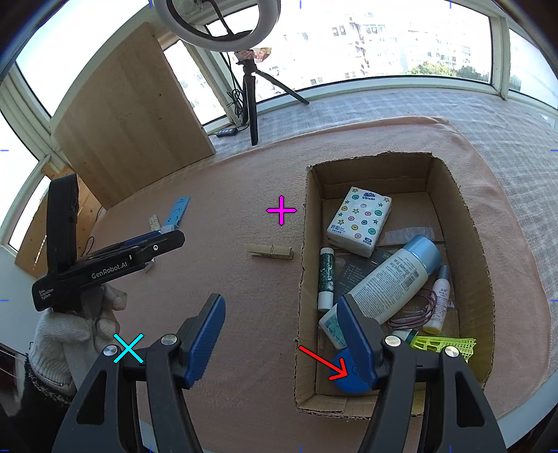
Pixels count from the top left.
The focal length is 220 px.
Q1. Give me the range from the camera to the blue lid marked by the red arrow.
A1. 0.164m

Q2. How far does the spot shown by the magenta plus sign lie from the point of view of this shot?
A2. 0.314m

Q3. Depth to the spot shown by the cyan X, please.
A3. 0.286m

